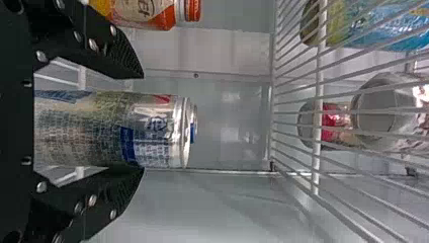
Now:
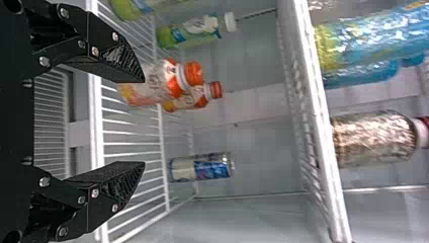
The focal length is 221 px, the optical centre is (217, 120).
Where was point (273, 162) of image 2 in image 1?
[237, 131]
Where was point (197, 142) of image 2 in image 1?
[139, 87]
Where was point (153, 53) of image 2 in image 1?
out of view
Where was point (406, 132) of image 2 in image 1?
out of view
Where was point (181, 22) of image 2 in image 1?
out of view
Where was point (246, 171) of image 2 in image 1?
[200, 137]
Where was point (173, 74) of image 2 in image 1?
out of view
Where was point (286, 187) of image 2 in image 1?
[247, 164]
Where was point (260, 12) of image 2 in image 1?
out of view
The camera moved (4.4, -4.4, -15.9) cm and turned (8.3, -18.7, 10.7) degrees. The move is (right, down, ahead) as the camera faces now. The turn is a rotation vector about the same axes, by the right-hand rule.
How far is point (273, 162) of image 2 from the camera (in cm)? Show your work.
Match in image 1: (237, 131)
Lens distortion: small
With the camera's turn undone = (237, 131) rotated by (-8.3, 18.7, -10.7) degrees = (321, 155)
Disparity in x = 321 - 273 = 48 px
Pixels from centre = 321 - 217 = 104 px
Depth = (focal length × move right - pixels from centre × move ahead) / disparity = (221 × 4.4 - 104 × (-15.9)) / 48 = (972.4 - (-1653.6)) / 48 = 2626 / 48 = 54.7 cm
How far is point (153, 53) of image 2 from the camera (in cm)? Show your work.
Match in image 1: out of view, so can't triangulate
Depth ≈ 48.0 cm
